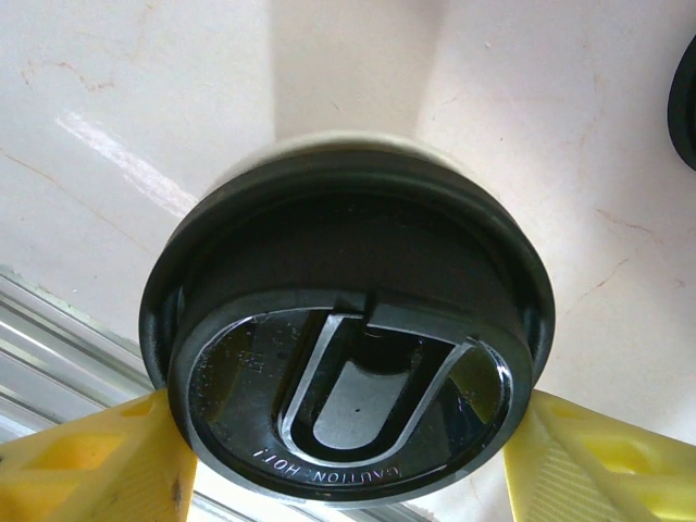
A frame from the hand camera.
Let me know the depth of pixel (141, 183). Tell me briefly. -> Estimated at 20 centimeters.
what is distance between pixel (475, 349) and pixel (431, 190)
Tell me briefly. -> It comes to 3 centimeters.
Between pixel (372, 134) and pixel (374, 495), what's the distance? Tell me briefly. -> Just about 15 centimeters.
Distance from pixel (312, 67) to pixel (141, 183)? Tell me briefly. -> 9 centimeters or so.
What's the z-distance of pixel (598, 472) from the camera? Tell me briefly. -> Pixel (598, 472) sits about 6 centimeters away.
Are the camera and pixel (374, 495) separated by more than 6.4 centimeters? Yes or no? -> Yes
